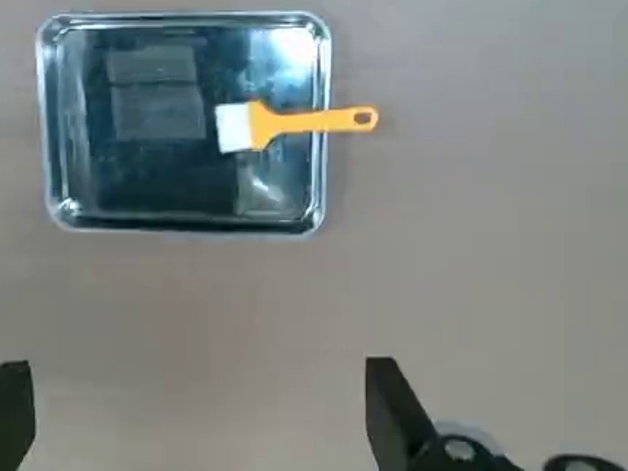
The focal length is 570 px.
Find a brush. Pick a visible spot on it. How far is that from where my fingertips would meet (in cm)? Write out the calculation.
Where the fingertips would meet: pixel (204, 362), depth ≈ 15.6 cm
Brush: pixel (248, 126), depth ≈ 52.7 cm
Forward = object depth - fingertip depth = 52.7 - 15.6 = 37.1 cm
Right of the fingertips ≈ 2.1 cm
Down from the fingertips ≈ -9.0 cm
Distance = sqrt(forward^2 + right^2 + down^2) = sqrt(37.1^2 + 2.1^2 + (-9.0)^2) = 38.2 cm
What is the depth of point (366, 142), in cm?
52.4
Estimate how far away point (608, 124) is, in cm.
49.8
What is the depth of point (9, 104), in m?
0.552
